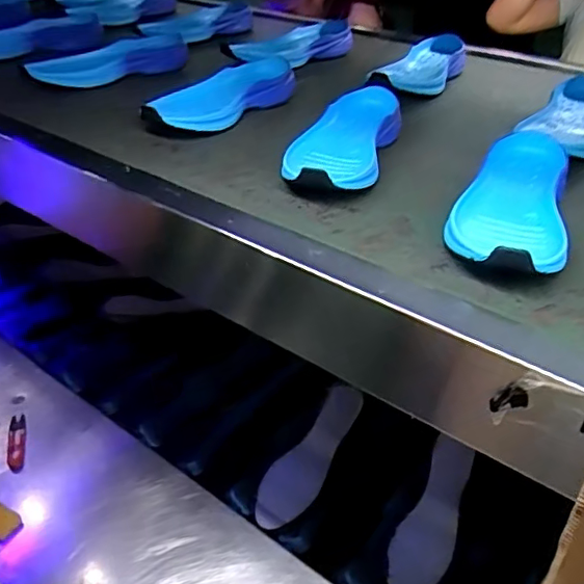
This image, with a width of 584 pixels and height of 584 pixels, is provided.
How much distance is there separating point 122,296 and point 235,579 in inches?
21.18

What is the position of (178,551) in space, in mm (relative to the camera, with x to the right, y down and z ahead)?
(-140, 319, 713)

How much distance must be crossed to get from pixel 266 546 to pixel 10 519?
32.7 cm

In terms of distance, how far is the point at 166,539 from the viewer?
726 mm

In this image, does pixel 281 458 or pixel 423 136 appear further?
pixel 281 458

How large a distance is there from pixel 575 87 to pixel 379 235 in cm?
44.8

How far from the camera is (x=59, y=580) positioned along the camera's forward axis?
2.253ft

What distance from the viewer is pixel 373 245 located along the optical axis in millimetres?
500

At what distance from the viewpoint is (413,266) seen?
46.9 cm

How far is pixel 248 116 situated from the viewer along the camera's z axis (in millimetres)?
750

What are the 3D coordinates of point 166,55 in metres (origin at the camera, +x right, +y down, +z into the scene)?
(-0.193, -0.365, 0.896)

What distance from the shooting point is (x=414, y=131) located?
2.413 feet

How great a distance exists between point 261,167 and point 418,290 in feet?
0.833

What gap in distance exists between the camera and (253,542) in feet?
2.373

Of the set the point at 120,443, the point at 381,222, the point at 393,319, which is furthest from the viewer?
the point at 393,319

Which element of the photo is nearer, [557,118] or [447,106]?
[557,118]

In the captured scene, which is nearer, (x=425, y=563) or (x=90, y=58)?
(x=425, y=563)

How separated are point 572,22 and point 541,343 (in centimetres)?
134.2

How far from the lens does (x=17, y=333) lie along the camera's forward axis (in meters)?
1.203

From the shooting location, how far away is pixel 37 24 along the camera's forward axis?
1.018m

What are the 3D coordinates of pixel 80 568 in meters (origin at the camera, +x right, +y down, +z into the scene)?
(-0.255, 0.333, 0.698)

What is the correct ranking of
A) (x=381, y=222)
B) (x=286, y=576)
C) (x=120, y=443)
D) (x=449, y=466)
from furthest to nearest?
(x=120, y=443) → (x=449, y=466) → (x=286, y=576) → (x=381, y=222)

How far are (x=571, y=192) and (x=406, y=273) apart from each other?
0.252m
